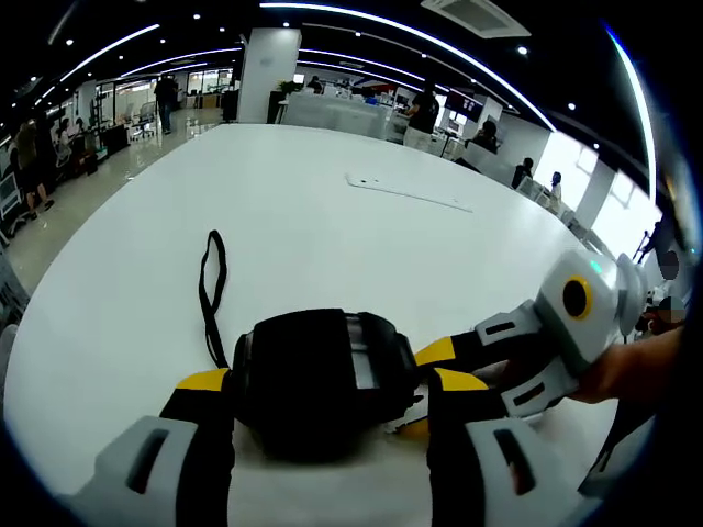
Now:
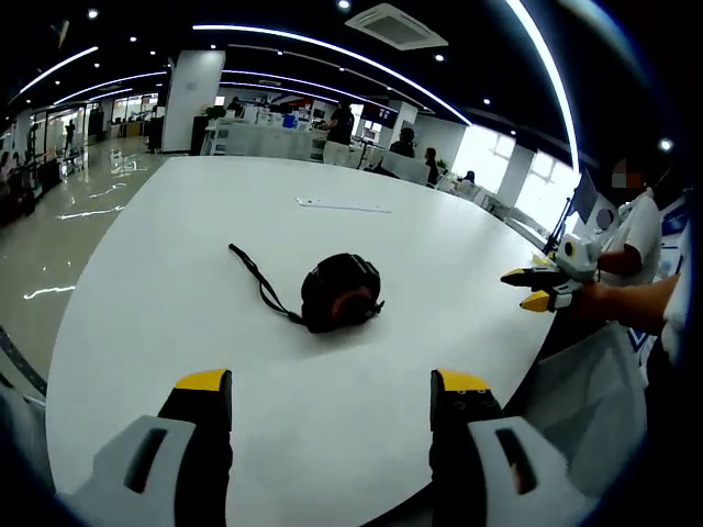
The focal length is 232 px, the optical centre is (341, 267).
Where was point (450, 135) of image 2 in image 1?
[534, 140]
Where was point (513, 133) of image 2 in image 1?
[596, 146]
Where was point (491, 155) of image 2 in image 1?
[573, 167]
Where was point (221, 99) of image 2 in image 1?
[300, 77]
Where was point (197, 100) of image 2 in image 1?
[273, 76]
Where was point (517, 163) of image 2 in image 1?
[598, 180]
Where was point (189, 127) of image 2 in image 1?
[265, 101]
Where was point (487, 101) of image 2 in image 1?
[571, 106]
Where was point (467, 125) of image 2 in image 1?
[551, 131]
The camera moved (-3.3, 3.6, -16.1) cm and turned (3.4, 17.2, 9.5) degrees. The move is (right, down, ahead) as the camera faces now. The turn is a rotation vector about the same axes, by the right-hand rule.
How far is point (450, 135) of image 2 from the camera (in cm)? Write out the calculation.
In image 1: (534, 140)
Lens distortion: too large to triangulate
Depth ≈ 554.9 cm
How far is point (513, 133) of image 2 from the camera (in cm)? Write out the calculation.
In image 1: (596, 146)
Lens distortion: too large to triangulate
Depth ≈ 398.3 cm
